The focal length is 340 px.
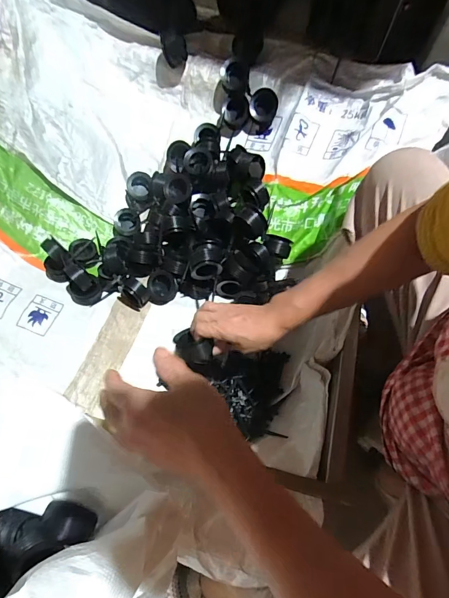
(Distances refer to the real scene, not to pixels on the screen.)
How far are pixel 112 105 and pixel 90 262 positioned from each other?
35.0cm

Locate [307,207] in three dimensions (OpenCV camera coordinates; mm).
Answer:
(162, -162, 755)

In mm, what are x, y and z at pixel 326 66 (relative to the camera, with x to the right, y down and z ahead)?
(209, -461, 869)

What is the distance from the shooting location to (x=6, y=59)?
0.787m

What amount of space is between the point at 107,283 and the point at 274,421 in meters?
0.424

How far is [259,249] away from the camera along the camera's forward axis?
706 millimetres

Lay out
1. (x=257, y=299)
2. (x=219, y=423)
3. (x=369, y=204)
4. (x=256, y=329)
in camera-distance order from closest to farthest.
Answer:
(x=219, y=423) → (x=256, y=329) → (x=369, y=204) → (x=257, y=299)

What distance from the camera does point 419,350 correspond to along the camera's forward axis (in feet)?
1.447

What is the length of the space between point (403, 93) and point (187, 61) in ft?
1.463

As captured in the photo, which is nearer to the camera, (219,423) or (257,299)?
(219,423)

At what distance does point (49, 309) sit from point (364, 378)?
66.9cm

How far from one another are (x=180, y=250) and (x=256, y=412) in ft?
1.328

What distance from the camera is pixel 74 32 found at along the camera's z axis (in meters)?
0.839

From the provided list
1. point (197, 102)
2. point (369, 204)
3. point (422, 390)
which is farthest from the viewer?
point (197, 102)

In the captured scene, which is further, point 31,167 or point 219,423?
point 31,167

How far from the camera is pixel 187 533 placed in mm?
341

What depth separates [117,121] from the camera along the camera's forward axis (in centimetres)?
85.1

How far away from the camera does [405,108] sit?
0.769m

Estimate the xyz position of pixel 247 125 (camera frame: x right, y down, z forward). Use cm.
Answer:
(4.6, -35.6, 86.8)

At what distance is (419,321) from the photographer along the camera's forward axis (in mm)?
490

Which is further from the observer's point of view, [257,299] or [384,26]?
[384,26]

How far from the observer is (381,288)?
1.423ft

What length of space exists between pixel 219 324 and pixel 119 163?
21.26 inches
